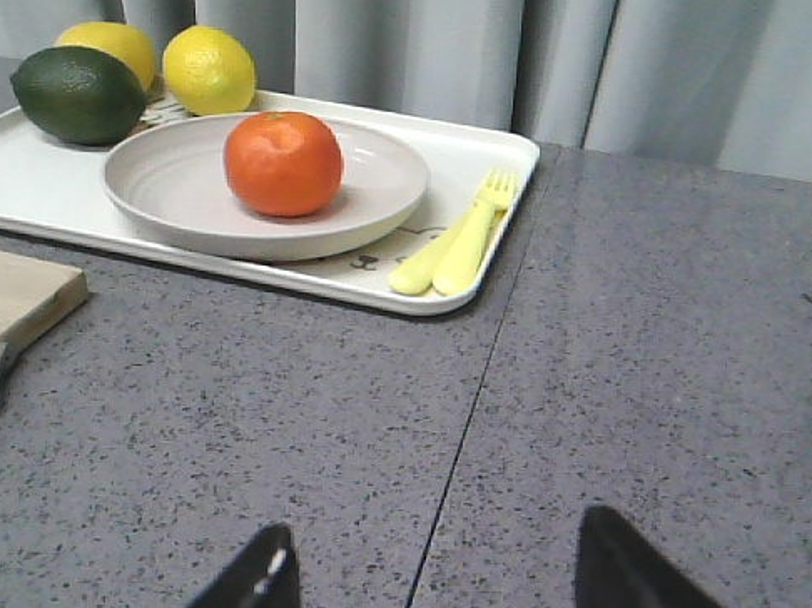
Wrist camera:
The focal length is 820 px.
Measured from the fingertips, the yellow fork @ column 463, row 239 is 376 mm away.
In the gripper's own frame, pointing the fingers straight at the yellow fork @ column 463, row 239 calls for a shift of 18 mm right and 34 mm down.
